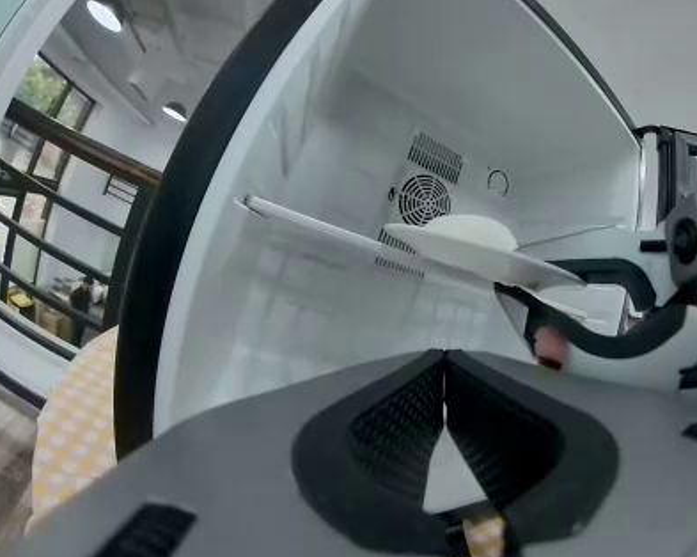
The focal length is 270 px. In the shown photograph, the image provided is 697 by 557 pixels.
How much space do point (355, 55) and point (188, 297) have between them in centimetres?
31.0

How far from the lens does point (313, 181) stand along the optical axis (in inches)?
12.01

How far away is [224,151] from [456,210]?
0.326 meters

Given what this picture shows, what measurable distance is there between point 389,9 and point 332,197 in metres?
0.210

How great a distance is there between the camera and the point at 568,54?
0.429 feet

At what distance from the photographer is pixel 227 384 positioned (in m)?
0.321

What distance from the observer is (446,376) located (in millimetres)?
103

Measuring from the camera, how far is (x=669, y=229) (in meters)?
0.053

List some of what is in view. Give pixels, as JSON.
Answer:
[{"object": "plate", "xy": [474, 245]}]

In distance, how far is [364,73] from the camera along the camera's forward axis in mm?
286

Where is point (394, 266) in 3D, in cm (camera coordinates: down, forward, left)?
(-1.4, 35.0, -5.9)

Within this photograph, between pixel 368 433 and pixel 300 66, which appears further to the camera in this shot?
pixel 300 66

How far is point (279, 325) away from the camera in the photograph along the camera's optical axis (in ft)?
1.078

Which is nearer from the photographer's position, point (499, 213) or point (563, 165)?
point (563, 165)

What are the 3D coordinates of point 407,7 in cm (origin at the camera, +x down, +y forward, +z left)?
(-24.0, 16.4, -3.4)

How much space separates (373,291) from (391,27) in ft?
0.999

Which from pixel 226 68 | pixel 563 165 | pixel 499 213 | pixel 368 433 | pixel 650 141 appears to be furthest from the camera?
pixel 499 213

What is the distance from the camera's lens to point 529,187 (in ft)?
1.143
